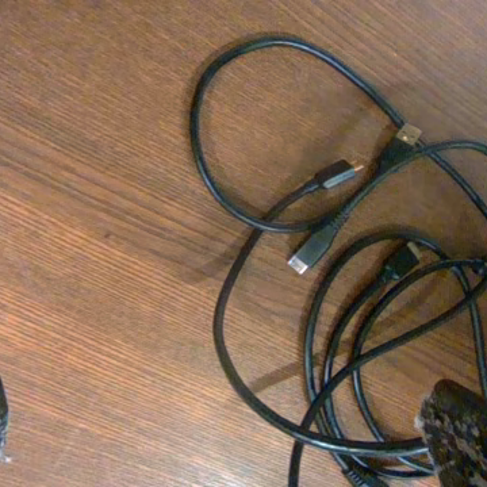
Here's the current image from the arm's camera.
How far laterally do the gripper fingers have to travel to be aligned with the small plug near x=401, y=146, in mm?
117 millimetres to the right
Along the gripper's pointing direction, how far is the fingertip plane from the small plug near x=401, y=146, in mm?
221 millimetres
